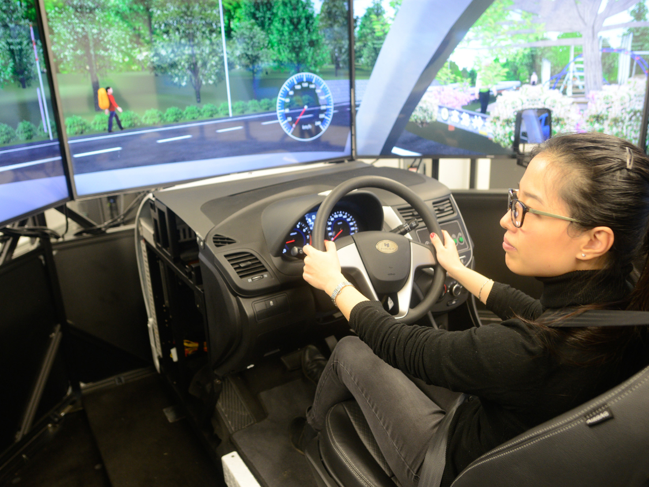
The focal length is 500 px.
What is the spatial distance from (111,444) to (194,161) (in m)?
1.21

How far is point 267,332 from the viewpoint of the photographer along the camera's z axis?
1.46 meters

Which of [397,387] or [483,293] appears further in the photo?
[483,293]

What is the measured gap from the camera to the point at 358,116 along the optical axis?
7.66 feet

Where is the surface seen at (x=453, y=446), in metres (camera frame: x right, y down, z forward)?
(0.27, 0.42, 1.04)

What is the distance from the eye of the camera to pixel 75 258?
2.11m

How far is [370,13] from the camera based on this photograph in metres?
2.20

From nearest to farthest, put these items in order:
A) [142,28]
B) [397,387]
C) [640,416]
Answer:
[640,416], [397,387], [142,28]

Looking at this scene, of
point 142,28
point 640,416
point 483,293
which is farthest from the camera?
point 142,28

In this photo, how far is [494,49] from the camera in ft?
7.07

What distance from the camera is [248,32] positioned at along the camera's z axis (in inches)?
77.8

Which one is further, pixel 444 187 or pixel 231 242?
pixel 444 187

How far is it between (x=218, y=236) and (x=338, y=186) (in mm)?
407

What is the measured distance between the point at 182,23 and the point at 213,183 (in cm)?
60

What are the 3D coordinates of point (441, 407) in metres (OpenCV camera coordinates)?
(0.32, 0.45, 1.36)

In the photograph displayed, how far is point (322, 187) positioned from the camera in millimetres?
1701

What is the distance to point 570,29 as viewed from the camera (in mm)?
2059

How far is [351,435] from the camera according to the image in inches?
48.5

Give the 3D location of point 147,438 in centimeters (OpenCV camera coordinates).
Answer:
(-74, 82, 205)

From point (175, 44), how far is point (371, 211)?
997 millimetres

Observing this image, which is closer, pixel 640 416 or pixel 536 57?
pixel 640 416

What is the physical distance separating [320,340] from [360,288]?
2.08 feet

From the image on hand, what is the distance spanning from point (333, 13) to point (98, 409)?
204 cm
